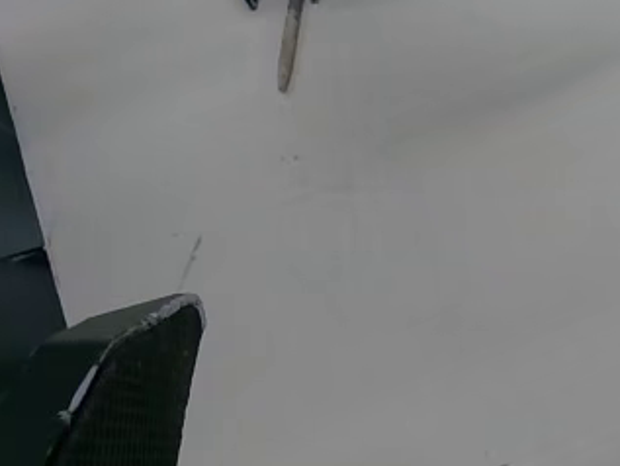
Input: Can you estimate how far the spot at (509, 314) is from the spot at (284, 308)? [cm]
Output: Roughly 7.1cm.
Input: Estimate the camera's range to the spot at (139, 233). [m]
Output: Estimated at 0.264m.
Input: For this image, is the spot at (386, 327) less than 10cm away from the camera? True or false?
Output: False.
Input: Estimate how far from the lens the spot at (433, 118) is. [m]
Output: It's 0.272m away.
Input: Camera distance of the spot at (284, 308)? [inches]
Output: The spot at (284, 308) sits about 9.6in away.
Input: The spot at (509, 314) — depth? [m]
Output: I'd say 0.232m.
